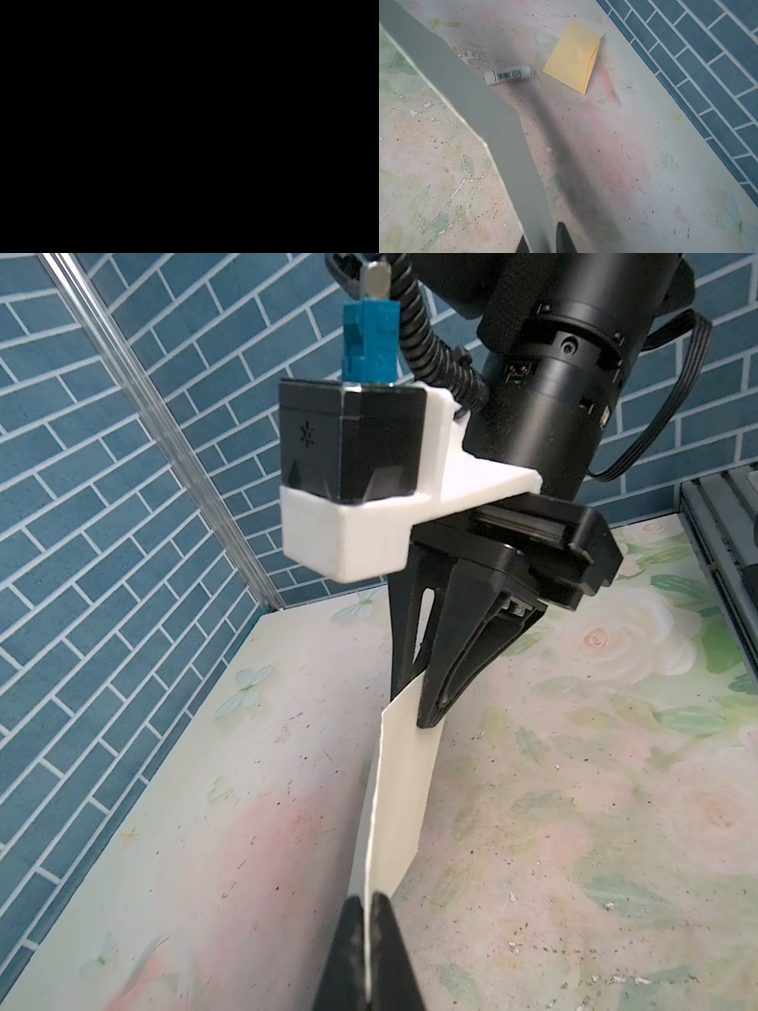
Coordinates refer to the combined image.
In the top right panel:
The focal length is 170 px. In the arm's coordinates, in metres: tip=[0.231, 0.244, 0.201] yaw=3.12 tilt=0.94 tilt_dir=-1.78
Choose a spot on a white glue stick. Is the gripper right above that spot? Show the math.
White glue stick: at (509, 75)
Where the gripper would land: (541, 232)
Gap right in the image ≈ -0.021 m
Gap up in the image ≈ 0.250 m
Image right, in the arm's axes = (cos(yaw), sin(yaw)) = (cos(3.12), sin(3.12)) = (-1.000, 0.022)
Image up, in the arm's axes = (-sin(yaw), cos(yaw)) = (-0.022, -1.000)
Move = gap right · image right + gap up · image up = -0.021 · (-1.000, 0.022) + 0.250 · (-0.022, -1.000) = (0.016, -0.250) m
New position = tip + move = (0.231, 0.244) + (0.016, -0.250) = (0.247, -0.006) m
Length of the move = √(0.016² + (-0.250)²) = 0.251 m
Lined up (within 0.02 m)? 0.251 ≥ 0.02, so no
